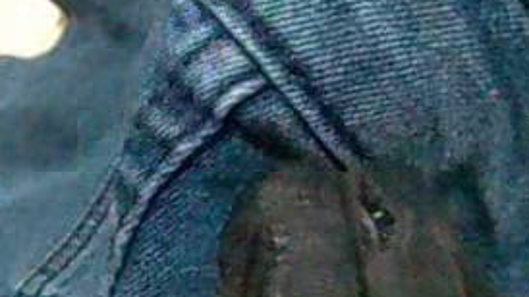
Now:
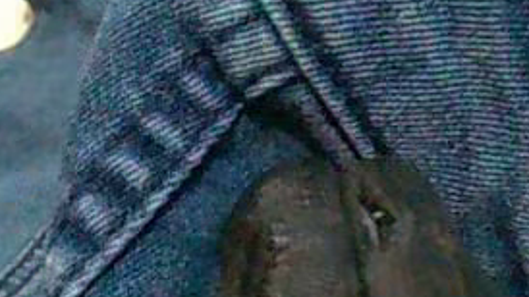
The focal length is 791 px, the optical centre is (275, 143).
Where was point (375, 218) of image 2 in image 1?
on the gripper
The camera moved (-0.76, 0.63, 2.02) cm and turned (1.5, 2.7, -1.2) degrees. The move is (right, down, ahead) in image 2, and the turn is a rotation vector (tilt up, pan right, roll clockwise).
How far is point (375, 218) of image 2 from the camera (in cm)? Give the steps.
In image 1: it moves with the camera, so can't triangulate
Depth ≈ 8.4 cm
